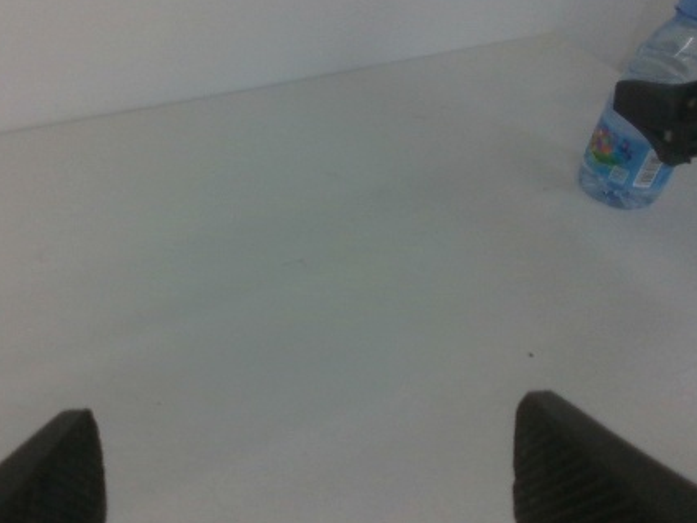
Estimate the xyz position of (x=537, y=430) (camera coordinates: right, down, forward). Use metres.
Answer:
(0.028, 0.025, 0.112)

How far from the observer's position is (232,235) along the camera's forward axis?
536 millimetres

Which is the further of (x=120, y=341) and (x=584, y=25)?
(x=584, y=25)

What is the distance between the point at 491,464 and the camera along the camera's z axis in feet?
1.331

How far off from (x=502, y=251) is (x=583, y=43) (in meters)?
0.468

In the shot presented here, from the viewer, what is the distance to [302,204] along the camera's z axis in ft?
1.889

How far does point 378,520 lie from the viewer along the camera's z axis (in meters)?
0.370

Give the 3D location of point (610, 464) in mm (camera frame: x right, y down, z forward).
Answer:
(32, 25, 94)

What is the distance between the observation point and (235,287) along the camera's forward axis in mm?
492

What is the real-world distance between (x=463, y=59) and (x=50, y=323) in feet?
1.816

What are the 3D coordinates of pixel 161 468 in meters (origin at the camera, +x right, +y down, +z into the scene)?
(-0.096, 0.106, 0.376)

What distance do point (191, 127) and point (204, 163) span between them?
2.11 inches

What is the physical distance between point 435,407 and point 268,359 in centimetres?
10.2

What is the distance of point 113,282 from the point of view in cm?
48.0

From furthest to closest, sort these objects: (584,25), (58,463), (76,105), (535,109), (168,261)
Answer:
(584,25) > (535,109) > (76,105) > (168,261) > (58,463)

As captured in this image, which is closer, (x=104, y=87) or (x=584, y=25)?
(x=104, y=87)

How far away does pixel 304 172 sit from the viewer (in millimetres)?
608

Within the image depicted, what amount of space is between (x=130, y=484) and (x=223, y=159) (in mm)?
308

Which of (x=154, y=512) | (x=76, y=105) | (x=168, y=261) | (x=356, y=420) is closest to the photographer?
(x=154, y=512)

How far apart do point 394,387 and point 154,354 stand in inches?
5.64

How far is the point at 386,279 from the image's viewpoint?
20.46 inches

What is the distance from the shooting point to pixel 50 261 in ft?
1.593

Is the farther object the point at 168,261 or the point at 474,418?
the point at 168,261
